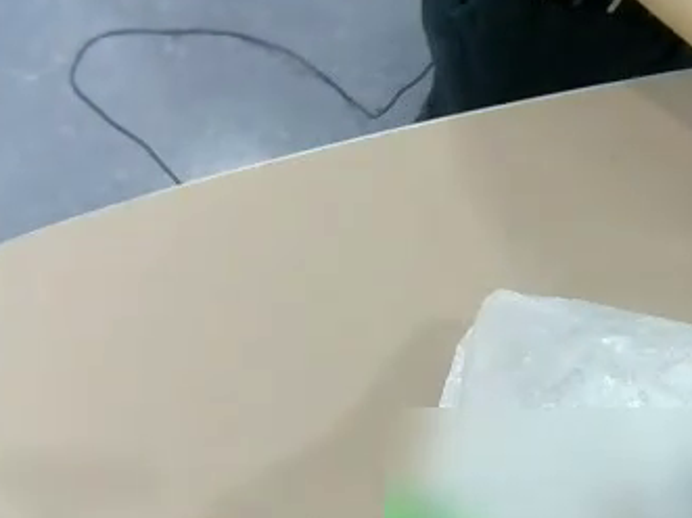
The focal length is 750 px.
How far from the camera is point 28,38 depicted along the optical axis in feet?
4.86

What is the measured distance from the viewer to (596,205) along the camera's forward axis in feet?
1.34

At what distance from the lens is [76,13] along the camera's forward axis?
1.51 metres

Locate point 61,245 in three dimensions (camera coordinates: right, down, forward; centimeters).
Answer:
(-14.6, -1.0, 37.3)

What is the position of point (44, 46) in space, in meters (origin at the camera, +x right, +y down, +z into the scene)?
(-0.638, -0.453, 1.476)

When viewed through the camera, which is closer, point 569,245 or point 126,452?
point 126,452

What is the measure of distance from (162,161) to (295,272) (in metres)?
1.09

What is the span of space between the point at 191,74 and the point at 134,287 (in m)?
1.19

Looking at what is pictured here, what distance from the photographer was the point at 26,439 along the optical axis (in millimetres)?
338

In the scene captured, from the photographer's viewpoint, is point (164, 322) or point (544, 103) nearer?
point (164, 322)

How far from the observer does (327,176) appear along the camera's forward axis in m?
0.40

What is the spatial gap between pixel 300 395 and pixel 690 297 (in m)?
0.23

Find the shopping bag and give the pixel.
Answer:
[640, 360]

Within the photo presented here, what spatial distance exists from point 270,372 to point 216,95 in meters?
1.18

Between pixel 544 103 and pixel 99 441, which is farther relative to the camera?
pixel 544 103

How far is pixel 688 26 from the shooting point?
36.0cm

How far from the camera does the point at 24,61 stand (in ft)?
4.80

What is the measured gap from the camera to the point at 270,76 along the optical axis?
58.32 inches
